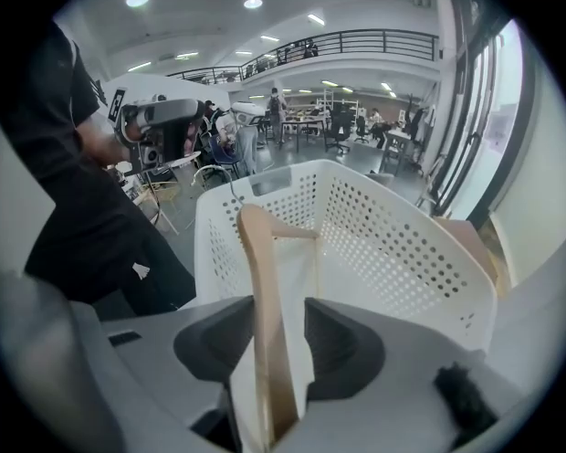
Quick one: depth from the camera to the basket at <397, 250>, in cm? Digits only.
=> 19.0
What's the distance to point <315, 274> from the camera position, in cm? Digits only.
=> 30.9
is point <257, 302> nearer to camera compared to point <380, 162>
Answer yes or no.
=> Yes.
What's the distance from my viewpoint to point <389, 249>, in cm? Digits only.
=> 20.5
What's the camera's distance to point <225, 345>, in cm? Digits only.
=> 6.1
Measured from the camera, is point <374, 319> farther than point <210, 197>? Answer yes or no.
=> No.
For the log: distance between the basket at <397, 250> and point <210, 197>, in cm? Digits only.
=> 32.3
